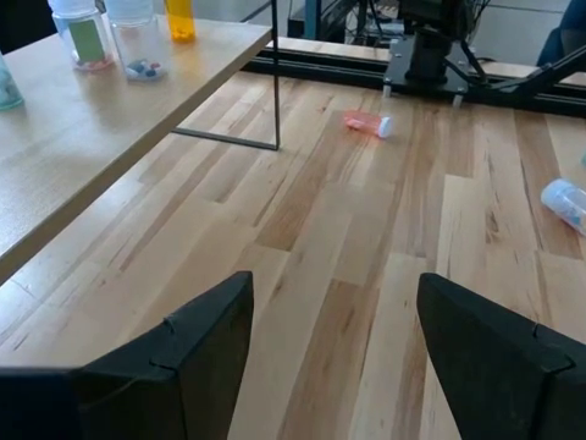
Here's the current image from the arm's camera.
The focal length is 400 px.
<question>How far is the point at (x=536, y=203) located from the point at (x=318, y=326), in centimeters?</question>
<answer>28.3 centimeters</answer>
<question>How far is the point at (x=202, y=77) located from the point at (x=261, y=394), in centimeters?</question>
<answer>24.0 centimeters</answer>
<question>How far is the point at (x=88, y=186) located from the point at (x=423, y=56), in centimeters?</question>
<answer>52.2 centimeters</answer>
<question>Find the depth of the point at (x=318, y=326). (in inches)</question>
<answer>12.2 inches</answer>
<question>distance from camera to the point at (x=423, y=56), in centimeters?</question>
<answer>57.8 centimeters</answer>
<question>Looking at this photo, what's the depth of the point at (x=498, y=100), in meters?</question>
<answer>0.571 meters</answer>
